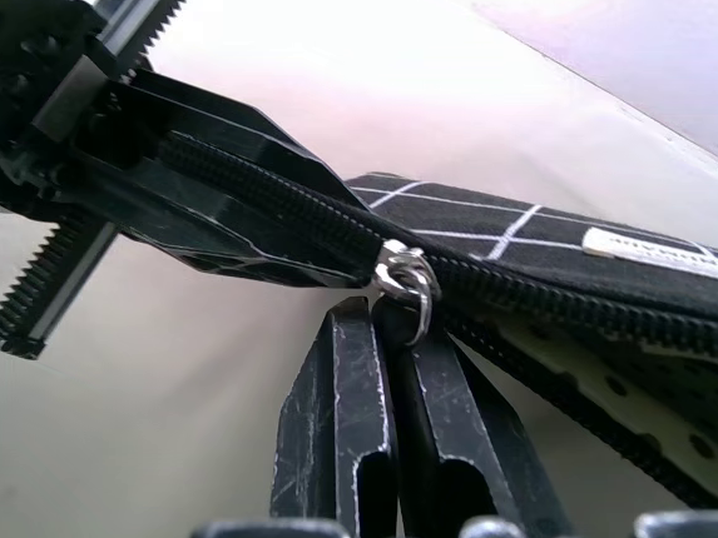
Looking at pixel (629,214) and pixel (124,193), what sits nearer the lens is pixel (124,193).
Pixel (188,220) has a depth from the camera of 3.9in.
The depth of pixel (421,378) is 2.6in.
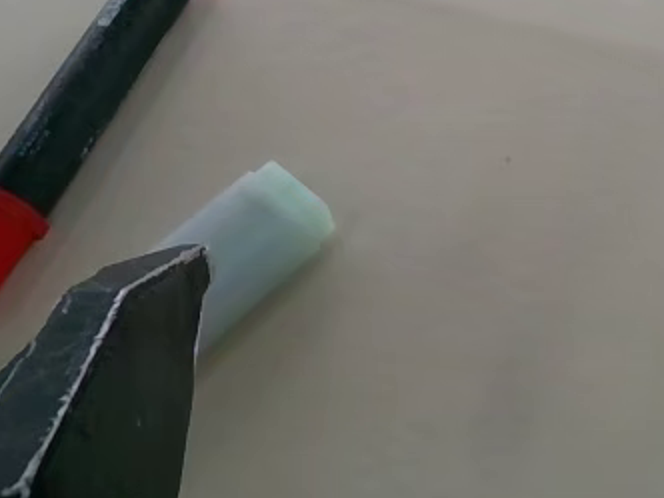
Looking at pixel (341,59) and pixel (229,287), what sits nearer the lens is pixel (229,287).
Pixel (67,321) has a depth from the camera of 2.9in.
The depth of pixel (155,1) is 8.6in.
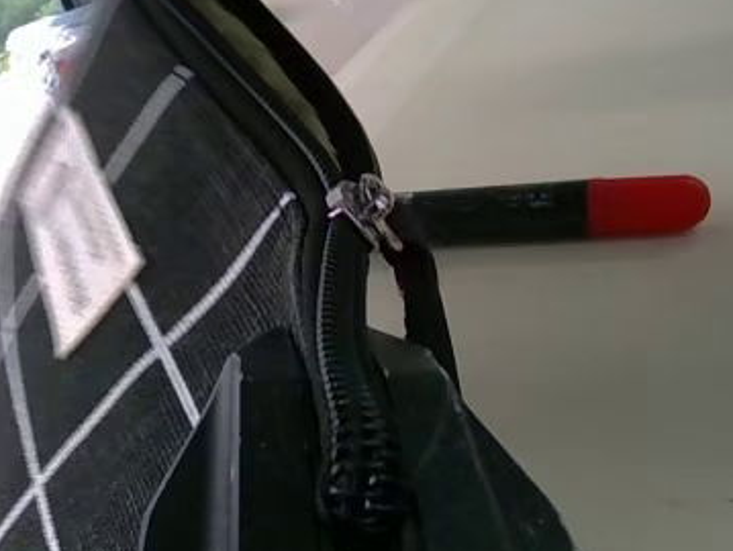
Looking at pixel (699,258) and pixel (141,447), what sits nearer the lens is pixel (141,447).
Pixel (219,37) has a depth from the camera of 5.2in.
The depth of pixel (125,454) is 4.8in.
